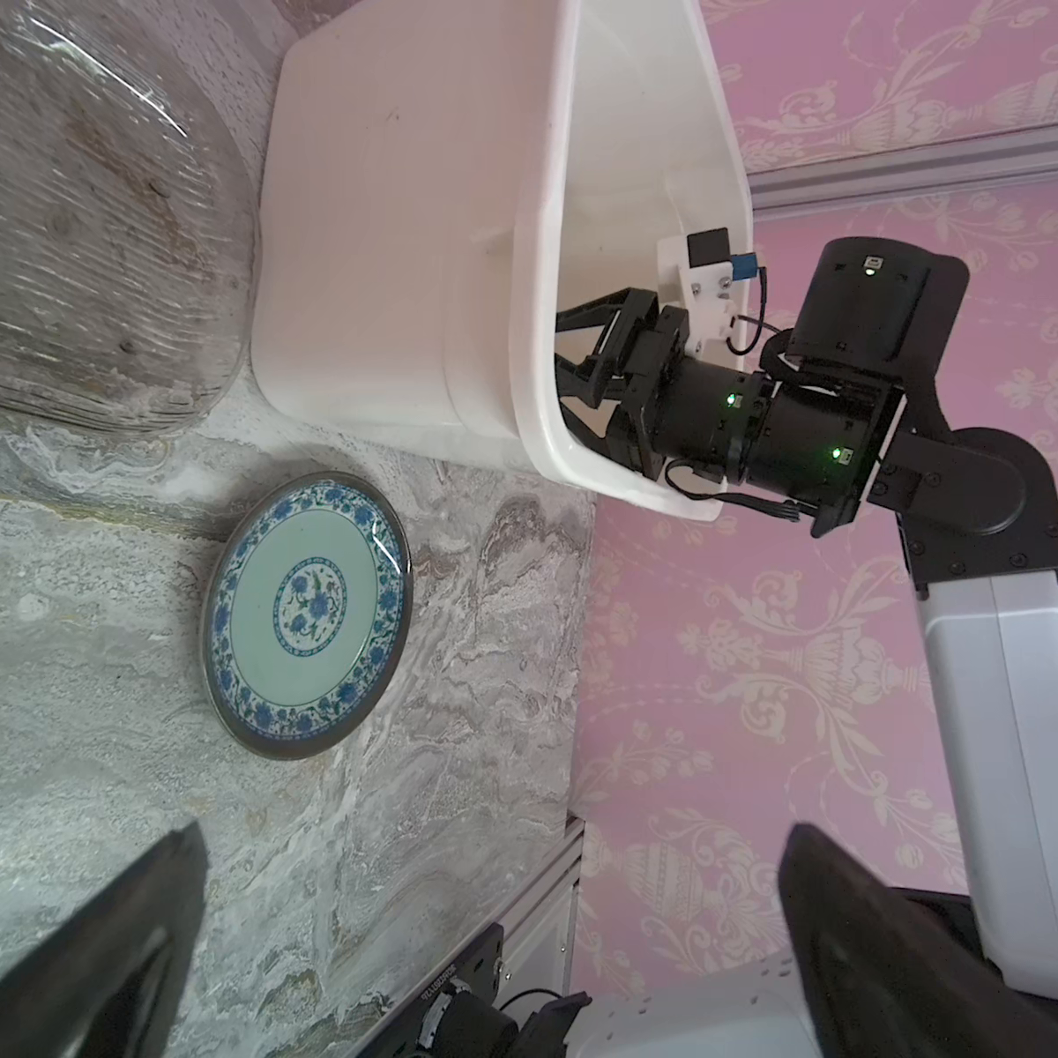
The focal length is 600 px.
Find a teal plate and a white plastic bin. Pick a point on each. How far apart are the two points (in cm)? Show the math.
Teal plate: pixel (308, 597), depth ≈ 34.6 cm
White plastic bin: pixel (495, 141), depth ≈ 20.7 cm
Gap across the image ≈ 19.8 cm
Depth gap = 34.6 - 20.7 = 13.9 cm
Total distance = √(gap across the image² + depth gap²) = √(19.8² + 13.9²) = 24.2 cm
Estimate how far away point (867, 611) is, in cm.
62.3
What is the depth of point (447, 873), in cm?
50.4
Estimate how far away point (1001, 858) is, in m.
0.273
